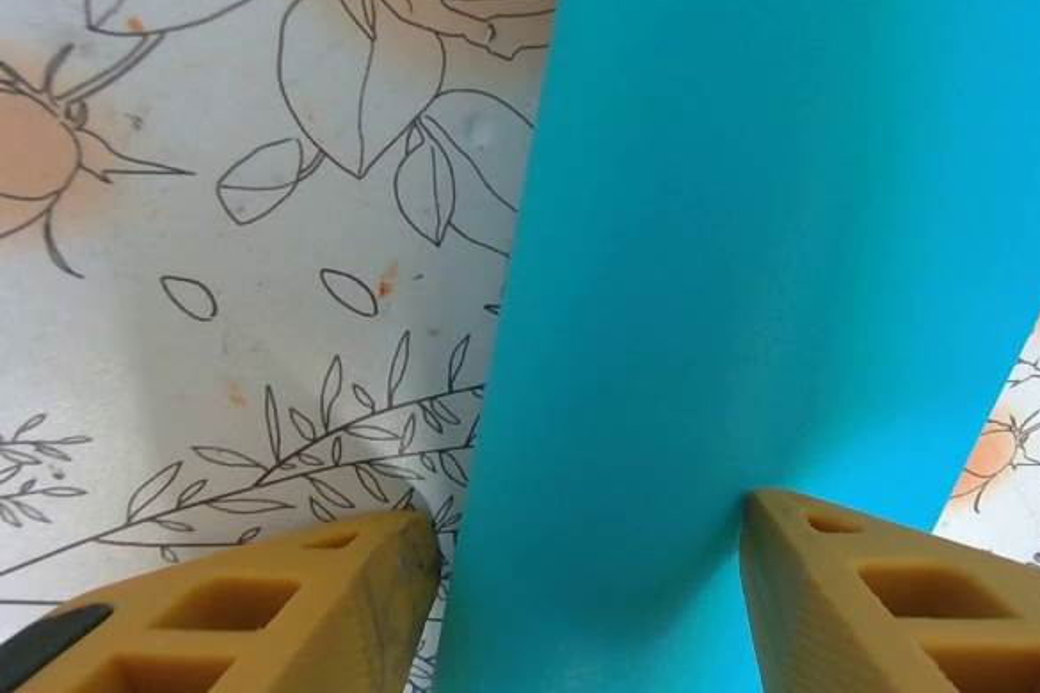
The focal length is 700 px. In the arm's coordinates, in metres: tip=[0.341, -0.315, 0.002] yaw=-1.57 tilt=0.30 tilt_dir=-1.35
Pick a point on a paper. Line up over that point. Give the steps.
Paper: pixel (274, 45)
Going straight down, the gripper lands at: (575, 527)
Gap right in the image ≈ -0.028 m
Gap up in the image ≈ 0.063 m
Image right, in the arm's axes = (cos(yaw), sin(yaw)) = (cos(-1.57), sin(-1.57)) = (0.001, -1.000)
Image up, in the arm's axes = (-sin(yaw), cos(yaw)) = (1.000, 0.001)
Move = gap right * image right + gap up * image up = -0.028 * (0.001, -1.000) + 0.063 * (1.000, 0.001) = (0.063, 0.028) m
Goal = tip + move = (0.341, -0.315) + (0.063, 0.028) = (0.404, -0.287) m
Distance to move = sqrt(0.063^2 + 0.028^2) = 0.069 m
Already lined up (within 0.02 m)? 0.069 >= 0.02, so no
